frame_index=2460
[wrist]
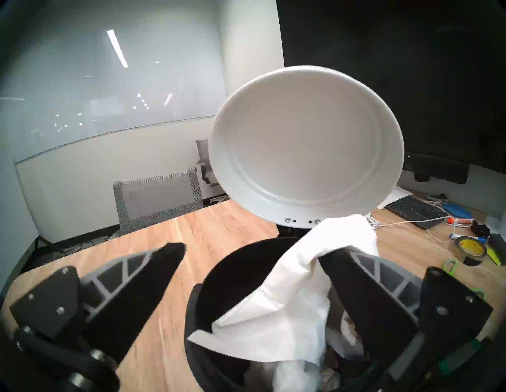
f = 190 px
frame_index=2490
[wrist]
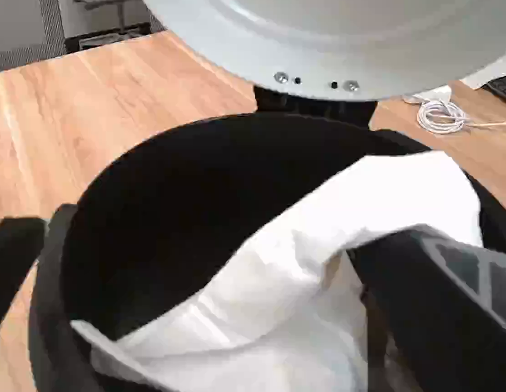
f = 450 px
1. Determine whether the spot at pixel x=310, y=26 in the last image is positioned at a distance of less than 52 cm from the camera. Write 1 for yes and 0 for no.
1
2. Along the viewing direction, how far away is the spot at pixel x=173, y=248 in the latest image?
It's 21 cm away.
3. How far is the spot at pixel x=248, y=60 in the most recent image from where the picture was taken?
Around 22 cm.
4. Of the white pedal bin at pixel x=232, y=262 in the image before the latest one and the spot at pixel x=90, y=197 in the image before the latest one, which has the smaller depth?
I'd say the white pedal bin at pixel x=232, y=262 in the image before the latest one.
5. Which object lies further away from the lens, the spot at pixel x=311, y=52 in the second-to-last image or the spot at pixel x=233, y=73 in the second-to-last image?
The spot at pixel x=233, y=73 in the second-to-last image is further.
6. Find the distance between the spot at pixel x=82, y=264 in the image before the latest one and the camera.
Approximately 58 cm.
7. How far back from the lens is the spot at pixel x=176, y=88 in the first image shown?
About 218 cm.
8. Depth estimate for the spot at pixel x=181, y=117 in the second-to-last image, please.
Close to 230 cm.
